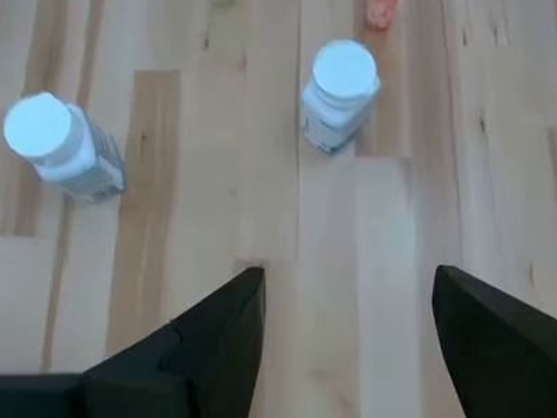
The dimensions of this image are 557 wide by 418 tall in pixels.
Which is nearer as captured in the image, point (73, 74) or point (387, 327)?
point (387, 327)

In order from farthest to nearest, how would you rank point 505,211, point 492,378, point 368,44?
1. point 368,44
2. point 505,211
3. point 492,378

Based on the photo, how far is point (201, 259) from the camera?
0.332m

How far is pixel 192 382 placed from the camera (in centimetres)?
6.1

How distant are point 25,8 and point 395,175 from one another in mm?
337

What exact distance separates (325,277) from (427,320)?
7.9cm

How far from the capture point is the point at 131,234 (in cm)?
33.9

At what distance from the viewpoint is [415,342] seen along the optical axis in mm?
308

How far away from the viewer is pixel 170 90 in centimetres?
36.5

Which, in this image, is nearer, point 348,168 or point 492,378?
point 492,378

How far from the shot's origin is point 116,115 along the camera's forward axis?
36.3 centimetres

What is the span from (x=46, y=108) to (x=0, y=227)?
123 millimetres

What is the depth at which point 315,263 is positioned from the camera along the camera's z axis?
326 millimetres

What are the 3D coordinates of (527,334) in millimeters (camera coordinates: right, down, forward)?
(39, 20, 67)

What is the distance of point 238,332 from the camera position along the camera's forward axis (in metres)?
0.081

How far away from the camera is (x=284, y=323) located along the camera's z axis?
0.318 meters

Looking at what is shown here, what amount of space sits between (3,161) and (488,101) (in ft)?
1.258

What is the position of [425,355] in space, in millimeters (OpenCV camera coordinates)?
(103, 102, 306)

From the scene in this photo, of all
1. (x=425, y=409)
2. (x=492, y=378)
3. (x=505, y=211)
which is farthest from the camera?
(x=505, y=211)

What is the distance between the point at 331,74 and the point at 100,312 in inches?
9.00

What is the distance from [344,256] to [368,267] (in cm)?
1.9

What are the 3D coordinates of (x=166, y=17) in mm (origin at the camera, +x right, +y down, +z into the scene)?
(-93, -160, 381)

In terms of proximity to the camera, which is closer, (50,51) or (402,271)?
(402,271)
